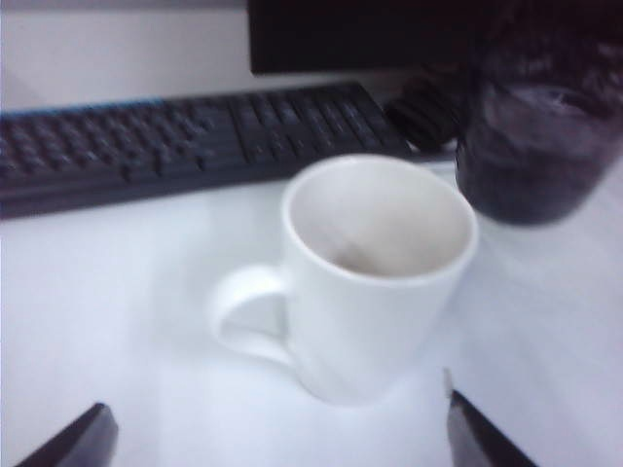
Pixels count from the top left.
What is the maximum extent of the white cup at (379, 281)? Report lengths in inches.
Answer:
5.0 in.
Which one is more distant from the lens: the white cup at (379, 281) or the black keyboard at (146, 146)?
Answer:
The black keyboard.
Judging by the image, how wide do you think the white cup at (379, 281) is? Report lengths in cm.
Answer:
7.7 cm.
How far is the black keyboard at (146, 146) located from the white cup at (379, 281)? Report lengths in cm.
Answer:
29.5 cm.
